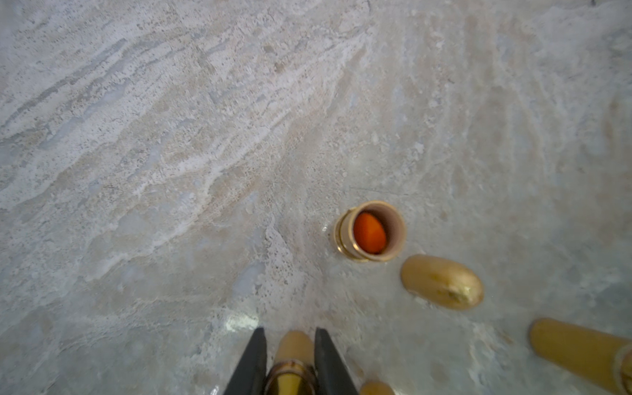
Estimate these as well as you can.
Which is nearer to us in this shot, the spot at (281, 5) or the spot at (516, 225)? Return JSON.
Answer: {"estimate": "spot at (516, 225)"}
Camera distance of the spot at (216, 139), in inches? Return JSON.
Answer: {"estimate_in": 5.4}
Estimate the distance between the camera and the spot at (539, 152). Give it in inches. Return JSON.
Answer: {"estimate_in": 5.5}
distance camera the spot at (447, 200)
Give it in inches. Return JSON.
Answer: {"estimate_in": 5.3}
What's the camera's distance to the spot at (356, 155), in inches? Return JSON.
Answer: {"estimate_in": 5.4}
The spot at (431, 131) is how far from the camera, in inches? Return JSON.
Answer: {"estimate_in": 5.5}
